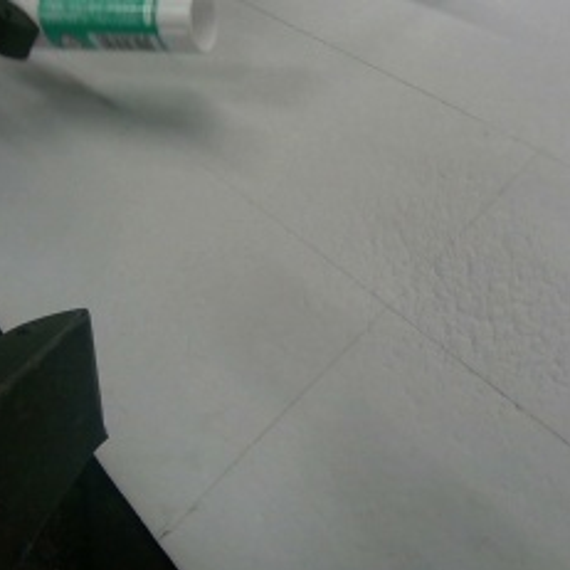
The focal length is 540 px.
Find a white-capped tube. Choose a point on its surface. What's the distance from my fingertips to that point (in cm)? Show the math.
Where the fingertips would meet: pixel (354, 326), depth ≈ 11.2 cm
White-capped tube: pixel (149, 25), depth ≈ 21.4 cm
Ahead = object depth − fingertip depth = 21.4 − 11.2 = 10.2 cm
Right of the fingertips ≈ -7.4 cm
Down from the fingertips ≈ -11.5 cm
Straight-line distance = √(ahead² + right² + down²) = √(10.2² + (-7.4)² + (-11.5)²) = 17.1 cm
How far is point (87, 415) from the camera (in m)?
0.084
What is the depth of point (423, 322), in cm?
19.0
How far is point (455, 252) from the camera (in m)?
0.201
